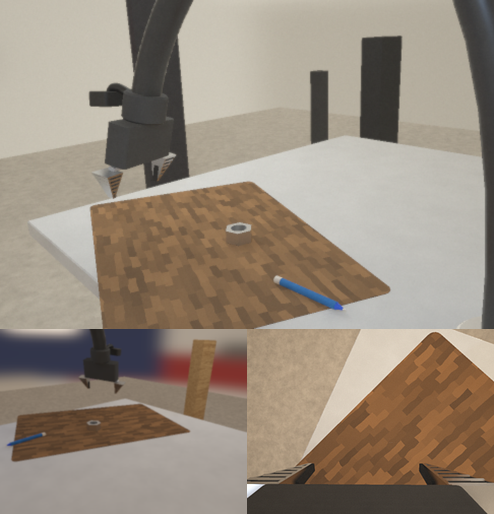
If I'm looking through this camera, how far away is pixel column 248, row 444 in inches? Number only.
43.2

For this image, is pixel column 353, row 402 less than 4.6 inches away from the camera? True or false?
false

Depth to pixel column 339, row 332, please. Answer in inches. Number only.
40.2

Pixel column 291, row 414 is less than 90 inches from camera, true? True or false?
true

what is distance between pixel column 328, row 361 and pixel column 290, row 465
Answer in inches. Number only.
36.2

